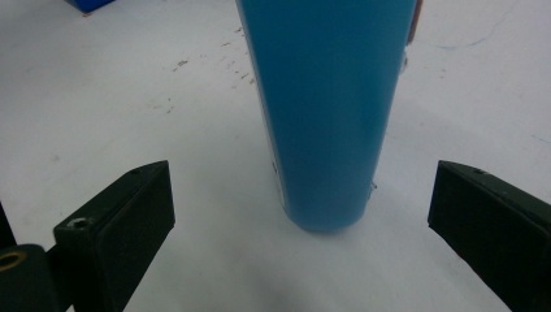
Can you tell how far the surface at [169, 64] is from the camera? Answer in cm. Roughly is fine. 25 centimeters
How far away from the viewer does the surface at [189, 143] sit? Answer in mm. 195 millimeters
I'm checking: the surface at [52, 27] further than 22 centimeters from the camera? yes
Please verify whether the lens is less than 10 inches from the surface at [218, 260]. yes
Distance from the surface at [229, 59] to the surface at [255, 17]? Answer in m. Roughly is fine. 0.20 meters
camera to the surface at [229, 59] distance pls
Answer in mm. 247 millimeters
